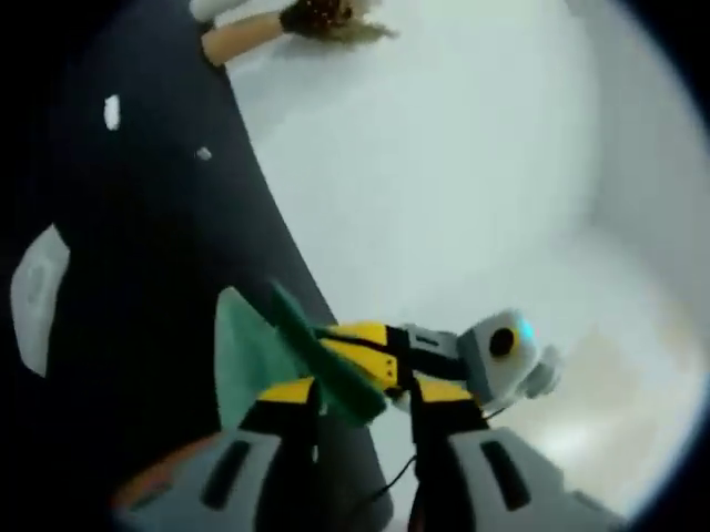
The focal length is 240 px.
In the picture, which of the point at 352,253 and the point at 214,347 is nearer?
the point at 214,347

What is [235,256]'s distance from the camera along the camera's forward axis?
23.3cm

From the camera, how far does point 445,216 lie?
2.237ft

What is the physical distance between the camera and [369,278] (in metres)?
0.750

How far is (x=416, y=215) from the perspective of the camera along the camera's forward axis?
0.655 m

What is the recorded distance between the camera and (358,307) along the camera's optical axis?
2.680 feet

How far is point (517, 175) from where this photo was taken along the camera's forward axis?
25.59 inches

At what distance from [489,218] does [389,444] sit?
0.805m

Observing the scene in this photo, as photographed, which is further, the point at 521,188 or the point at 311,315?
the point at 521,188

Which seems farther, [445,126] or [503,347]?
[445,126]

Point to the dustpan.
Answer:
[239, 355]

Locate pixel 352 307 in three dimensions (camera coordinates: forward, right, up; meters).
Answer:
(0.808, -0.050, -0.135)

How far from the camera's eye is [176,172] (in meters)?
0.143

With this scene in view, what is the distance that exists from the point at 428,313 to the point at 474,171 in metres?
0.521

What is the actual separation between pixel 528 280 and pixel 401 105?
806mm

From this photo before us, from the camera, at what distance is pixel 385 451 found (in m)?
0.519

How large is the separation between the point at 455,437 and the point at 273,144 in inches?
22.47

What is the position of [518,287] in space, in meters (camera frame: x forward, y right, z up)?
(0.788, 0.608, -0.074)
